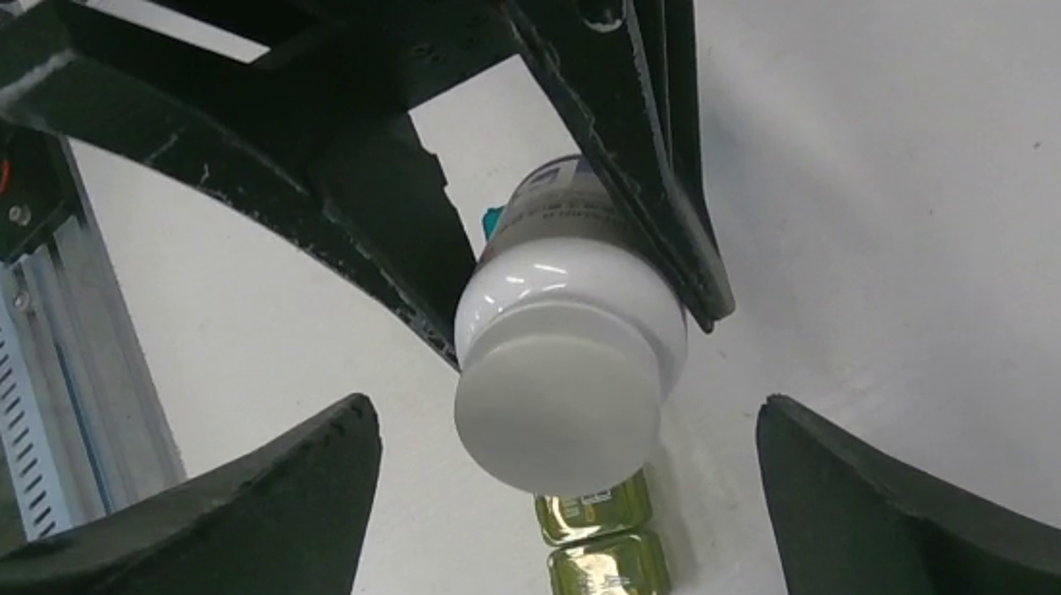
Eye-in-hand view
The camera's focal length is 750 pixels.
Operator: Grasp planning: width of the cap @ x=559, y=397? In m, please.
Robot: For the cap @ x=559, y=397, the width is 0.037 meters.
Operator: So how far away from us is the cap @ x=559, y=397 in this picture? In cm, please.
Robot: Looking through the camera, the cap @ x=559, y=397 is about 13.5 centimeters away.
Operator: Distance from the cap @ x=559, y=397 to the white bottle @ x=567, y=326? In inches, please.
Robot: Measured in 3D, the distance from the white bottle @ x=567, y=326 to the cap @ x=559, y=397 is 0.5 inches.
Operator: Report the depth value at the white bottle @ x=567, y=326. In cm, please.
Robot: Seen from the camera, the white bottle @ x=567, y=326 lies at a depth of 13.3 centimeters.
